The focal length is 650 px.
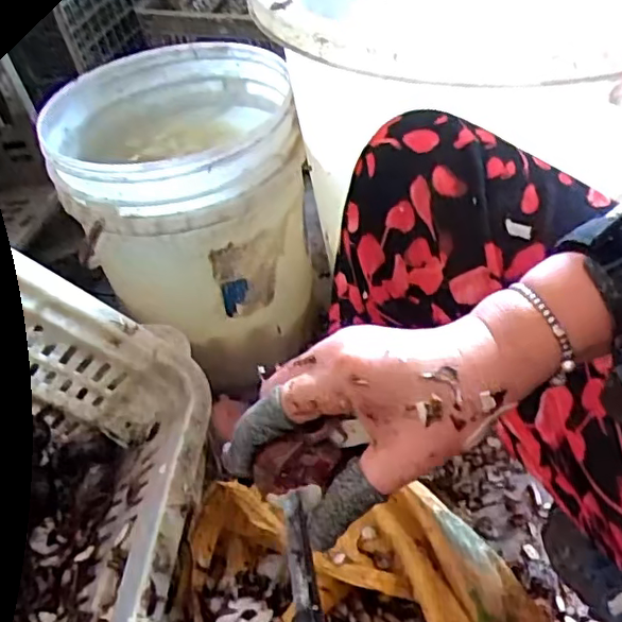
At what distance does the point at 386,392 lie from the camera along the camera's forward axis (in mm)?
288

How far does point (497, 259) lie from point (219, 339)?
48.2 cm

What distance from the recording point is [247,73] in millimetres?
871

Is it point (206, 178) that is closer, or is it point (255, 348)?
point (206, 178)

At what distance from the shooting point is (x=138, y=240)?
70.1 centimetres

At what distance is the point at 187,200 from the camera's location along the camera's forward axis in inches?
26.46

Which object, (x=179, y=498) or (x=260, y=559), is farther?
(x=260, y=559)

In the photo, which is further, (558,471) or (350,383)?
(558,471)

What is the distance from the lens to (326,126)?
0.607 meters

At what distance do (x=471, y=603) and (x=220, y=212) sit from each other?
1.432ft

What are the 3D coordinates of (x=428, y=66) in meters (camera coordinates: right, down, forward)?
(0.181, -0.377, 1.004)

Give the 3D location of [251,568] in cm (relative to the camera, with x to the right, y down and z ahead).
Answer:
(-4.8, 20.7, 52.3)

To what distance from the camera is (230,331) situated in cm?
82.1

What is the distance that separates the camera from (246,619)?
47.5cm

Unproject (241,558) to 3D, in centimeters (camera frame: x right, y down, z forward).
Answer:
(-5.7, 20.2, 53.2)

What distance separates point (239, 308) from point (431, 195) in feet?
1.317

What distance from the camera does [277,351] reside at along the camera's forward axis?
858mm

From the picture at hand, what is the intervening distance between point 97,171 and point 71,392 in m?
0.252

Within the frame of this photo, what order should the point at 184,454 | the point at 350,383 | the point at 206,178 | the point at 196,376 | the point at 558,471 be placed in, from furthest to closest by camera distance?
the point at 206,178 → the point at 196,376 → the point at 184,454 → the point at 558,471 → the point at 350,383

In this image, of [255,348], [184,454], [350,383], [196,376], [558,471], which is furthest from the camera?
[255,348]

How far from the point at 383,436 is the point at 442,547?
21.4 cm

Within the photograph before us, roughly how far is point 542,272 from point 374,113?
266 mm

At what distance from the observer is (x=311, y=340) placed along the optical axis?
0.942m
